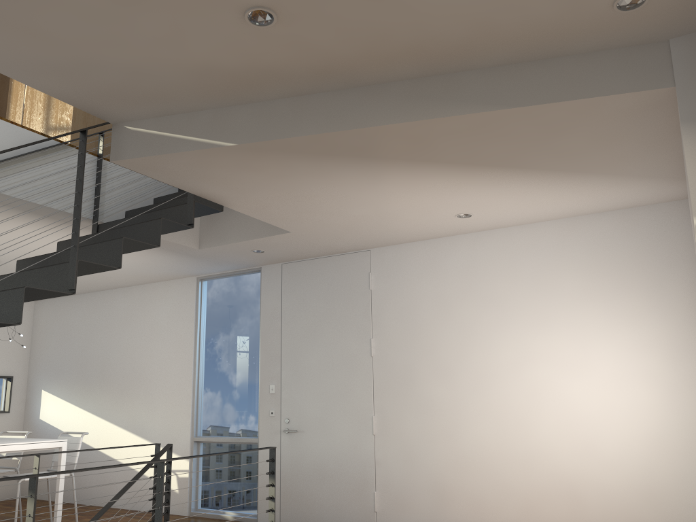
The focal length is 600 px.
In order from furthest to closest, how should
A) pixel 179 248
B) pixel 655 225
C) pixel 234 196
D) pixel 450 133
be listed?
pixel 179 248
pixel 655 225
pixel 234 196
pixel 450 133

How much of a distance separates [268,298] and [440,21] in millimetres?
3432

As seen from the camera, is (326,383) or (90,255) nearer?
(90,255)

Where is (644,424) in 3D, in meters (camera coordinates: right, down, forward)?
(1.82, 0.91, 3.69)

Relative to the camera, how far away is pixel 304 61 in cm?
256

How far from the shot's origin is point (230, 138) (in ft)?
9.52

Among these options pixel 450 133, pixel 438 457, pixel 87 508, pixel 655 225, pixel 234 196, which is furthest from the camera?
pixel 87 508

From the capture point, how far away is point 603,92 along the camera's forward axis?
248 centimetres

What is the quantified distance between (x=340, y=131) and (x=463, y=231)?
6.31 feet

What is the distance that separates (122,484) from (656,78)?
564 centimetres

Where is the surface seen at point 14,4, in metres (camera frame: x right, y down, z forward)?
(-1.20, -0.98, 2.17)

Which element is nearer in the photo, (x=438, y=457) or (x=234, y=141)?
(x=234, y=141)

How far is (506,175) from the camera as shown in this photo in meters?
3.33

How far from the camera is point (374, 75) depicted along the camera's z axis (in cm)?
267

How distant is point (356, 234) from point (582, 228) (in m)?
1.57

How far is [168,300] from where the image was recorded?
19.6 feet

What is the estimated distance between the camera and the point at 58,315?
6.85 metres

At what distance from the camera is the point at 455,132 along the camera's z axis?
2.78 m

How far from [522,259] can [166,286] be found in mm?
3534

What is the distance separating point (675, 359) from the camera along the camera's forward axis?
3.67 metres

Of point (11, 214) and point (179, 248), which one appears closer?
point (11, 214)

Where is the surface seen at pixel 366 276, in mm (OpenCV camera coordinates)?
(151, 2, 4869)

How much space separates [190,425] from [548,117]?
4.27 m
